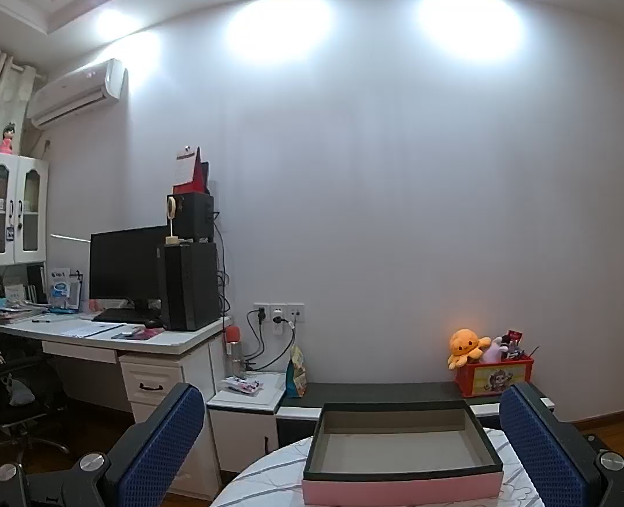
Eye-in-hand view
Prompt: Answer this for the image: point column 601, row 372 closer to the camera than point column 274, row 503? Format: JSON
Response: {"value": false}

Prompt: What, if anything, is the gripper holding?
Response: The gripper is not holding anything.

Prompt: How far does the camera sit from the pink box at column 402, row 457, in m? Format: JSON
Response: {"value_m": 0.50}

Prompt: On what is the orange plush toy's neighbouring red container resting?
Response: The red container is resting on a low, dark-topped surface against the wall.

Prompt: How far from the camera would you say point column 176, row 300 is, in m? Format: JSON
Response: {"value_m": 1.39}

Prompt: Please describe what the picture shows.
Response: The picture shows a room with a computer desk on the left, an air conditioner on the pale wall, an open pink box with a dark rim on a white table in front, and a red container of toys behind it on the right, with two blue gripper fingers at the lower edges.

